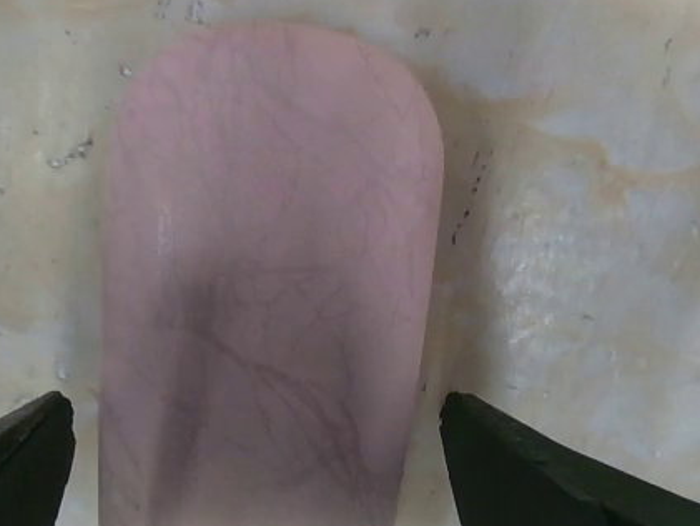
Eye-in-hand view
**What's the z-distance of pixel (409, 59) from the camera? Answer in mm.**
It's 139 mm away.

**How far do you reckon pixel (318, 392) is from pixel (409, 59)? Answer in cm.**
About 7.1 cm apart.

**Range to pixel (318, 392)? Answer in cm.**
That's 11.4 cm.

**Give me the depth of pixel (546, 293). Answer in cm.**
14.9 cm or so.

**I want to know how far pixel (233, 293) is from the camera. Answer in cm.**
10.8 cm from the camera.

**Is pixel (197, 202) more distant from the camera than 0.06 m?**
yes

